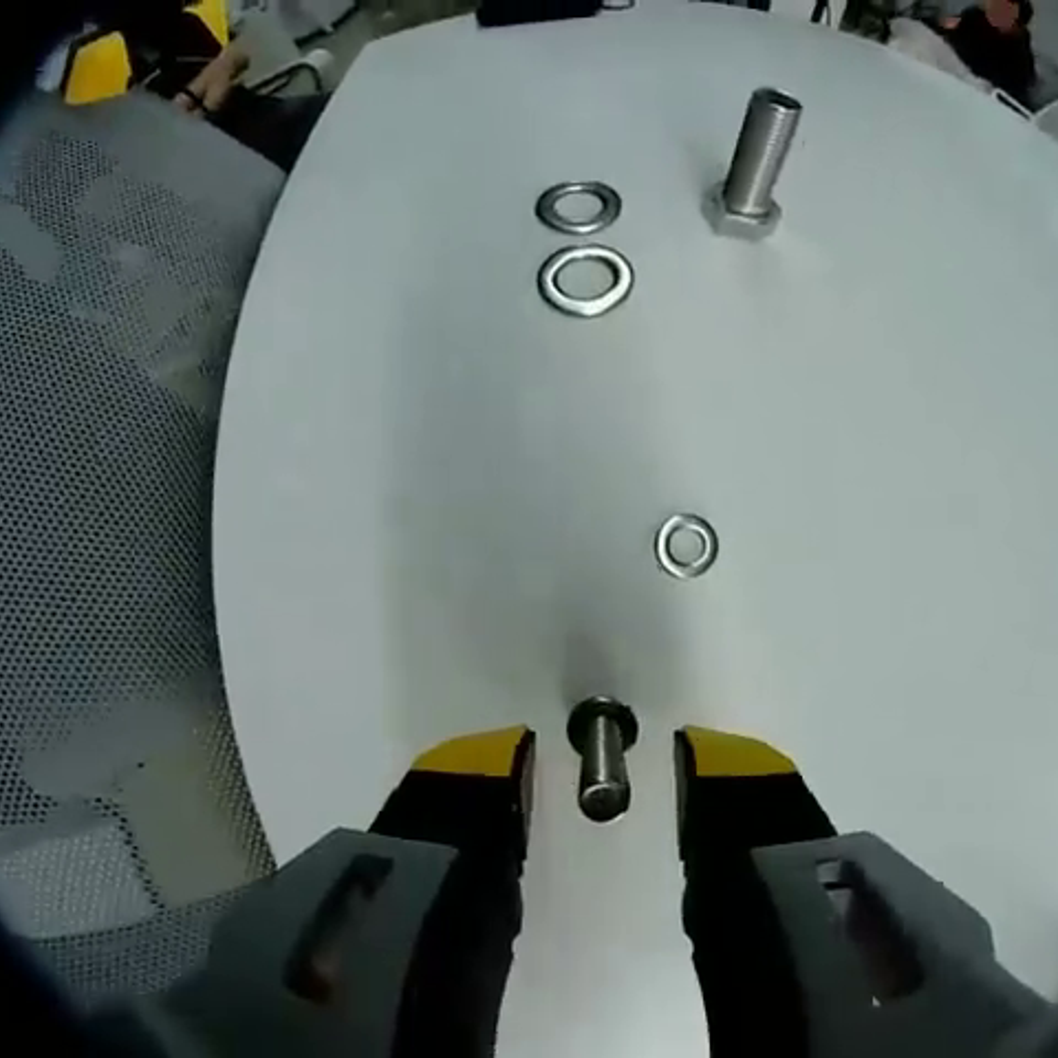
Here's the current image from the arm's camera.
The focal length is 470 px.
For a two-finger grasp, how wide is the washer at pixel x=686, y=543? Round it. about 2 cm
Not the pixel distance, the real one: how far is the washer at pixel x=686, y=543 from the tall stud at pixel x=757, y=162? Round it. about 15 cm
